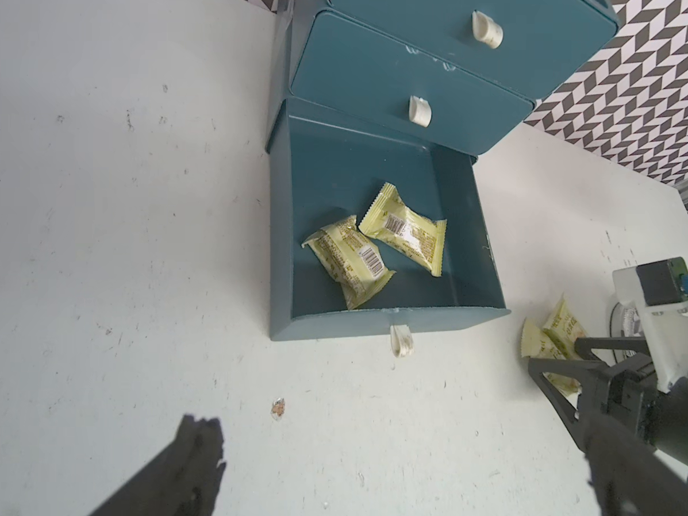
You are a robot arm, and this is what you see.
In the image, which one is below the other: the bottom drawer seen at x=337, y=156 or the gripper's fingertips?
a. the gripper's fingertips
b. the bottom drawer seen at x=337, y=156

a

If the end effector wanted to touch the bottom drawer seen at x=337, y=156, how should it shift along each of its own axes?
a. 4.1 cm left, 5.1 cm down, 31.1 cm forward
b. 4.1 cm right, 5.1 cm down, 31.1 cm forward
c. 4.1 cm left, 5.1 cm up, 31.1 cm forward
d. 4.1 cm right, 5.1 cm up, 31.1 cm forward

a

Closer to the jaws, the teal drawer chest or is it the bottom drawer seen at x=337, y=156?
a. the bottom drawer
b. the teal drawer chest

b

